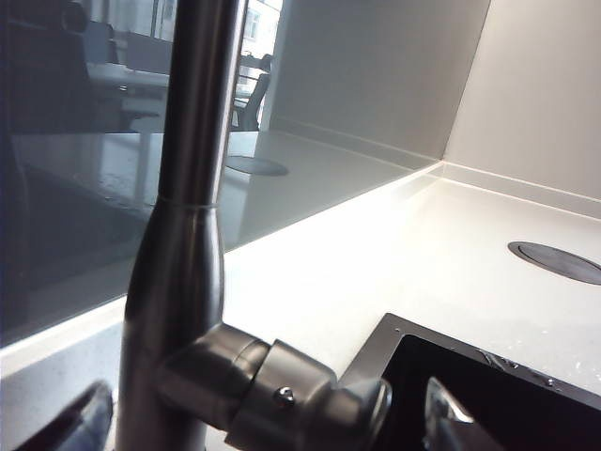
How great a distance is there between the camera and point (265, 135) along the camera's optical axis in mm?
380

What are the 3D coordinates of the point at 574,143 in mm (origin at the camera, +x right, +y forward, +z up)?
(683, 1101, 214)

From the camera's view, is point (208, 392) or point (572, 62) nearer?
point (208, 392)

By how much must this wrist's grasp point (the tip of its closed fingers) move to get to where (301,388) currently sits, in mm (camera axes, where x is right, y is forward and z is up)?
(7, 63, -22)

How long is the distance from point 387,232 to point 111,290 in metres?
0.488

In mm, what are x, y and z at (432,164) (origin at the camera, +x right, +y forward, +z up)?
(331, 1140, 165)

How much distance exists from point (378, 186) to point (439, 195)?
0.360 meters

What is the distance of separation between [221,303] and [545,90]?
47.13 inches

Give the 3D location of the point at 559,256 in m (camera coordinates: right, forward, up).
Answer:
(0.433, 0.740, -0.051)

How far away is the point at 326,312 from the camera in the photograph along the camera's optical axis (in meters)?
0.397

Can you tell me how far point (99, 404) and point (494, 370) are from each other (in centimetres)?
34.4

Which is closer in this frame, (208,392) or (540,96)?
(208,392)

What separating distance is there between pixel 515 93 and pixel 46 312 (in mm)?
1218

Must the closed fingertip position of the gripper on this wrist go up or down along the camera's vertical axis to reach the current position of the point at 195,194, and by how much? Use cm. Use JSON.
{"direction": "up", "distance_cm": 5.0}

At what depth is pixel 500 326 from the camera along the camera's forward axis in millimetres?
440

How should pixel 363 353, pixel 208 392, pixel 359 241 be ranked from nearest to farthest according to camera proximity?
pixel 208 392 < pixel 363 353 < pixel 359 241

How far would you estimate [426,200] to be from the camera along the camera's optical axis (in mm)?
969

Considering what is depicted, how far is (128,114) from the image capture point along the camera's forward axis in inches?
9.20

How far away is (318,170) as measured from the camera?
1.671 feet

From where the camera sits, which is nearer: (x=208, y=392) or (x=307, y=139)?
(x=208, y=392)

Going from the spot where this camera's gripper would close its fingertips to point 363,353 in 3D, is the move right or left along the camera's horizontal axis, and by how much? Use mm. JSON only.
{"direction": "right", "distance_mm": 53}

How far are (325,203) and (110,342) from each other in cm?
35.6

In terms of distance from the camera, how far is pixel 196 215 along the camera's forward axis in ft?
0.535

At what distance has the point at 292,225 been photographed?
0.451m

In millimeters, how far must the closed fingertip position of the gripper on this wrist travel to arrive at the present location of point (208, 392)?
79

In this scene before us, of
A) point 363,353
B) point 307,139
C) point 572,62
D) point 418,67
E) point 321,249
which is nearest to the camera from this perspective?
point 363,353

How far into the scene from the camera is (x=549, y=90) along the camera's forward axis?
3.628 feet
